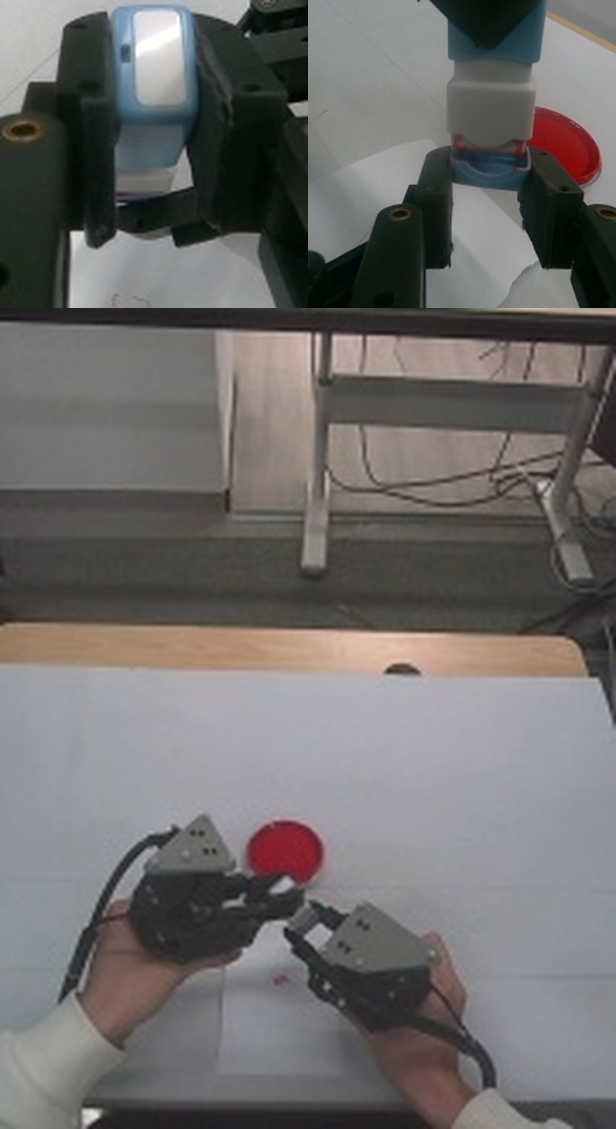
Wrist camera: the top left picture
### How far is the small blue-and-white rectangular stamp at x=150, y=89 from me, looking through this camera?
100 mm

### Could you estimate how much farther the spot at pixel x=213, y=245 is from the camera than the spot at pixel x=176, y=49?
110 mm

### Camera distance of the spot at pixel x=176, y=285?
199 mm

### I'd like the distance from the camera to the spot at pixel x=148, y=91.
100 mm

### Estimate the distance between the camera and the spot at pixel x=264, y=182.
92 mm

